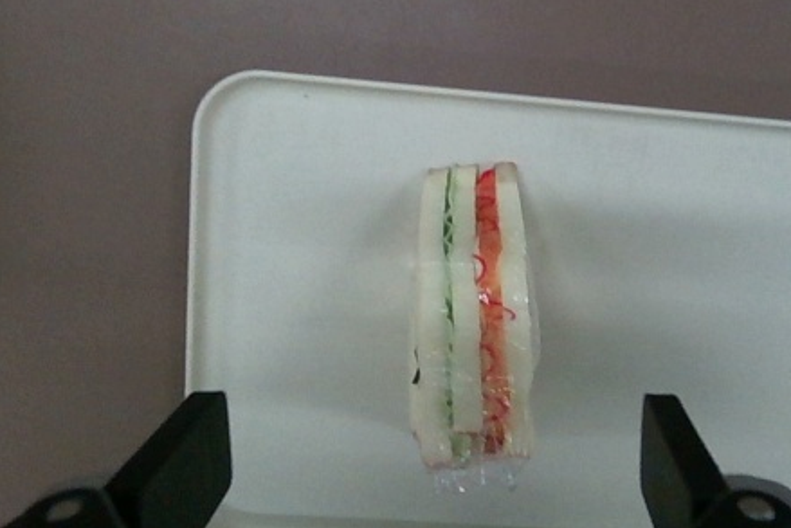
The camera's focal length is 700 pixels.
For the tray at pixel (721, 278), the stationary target, which direction must the sandwich be moved horizontally in the image? -> right
Can you confirm whether the sandwich is wider than 10 cm? Return a boolean. -> false
